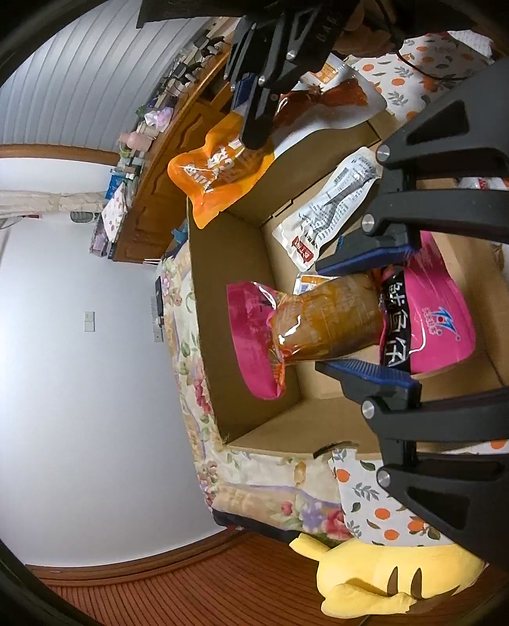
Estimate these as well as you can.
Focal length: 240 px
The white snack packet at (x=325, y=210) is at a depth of 26 cm.
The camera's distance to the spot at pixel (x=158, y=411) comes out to 167 cm.
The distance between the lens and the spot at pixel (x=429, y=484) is 4 cm.
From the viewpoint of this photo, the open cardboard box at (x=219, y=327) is 25 cm away.
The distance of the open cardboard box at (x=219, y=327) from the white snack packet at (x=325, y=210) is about 18 cm.
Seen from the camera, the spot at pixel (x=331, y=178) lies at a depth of 25 cm.
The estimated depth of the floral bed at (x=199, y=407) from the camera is 103 cm.
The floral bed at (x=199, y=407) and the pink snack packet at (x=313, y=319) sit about 107 cm from each other.
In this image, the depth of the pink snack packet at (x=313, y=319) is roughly 9 cm.
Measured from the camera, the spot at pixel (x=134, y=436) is 145 cm away.
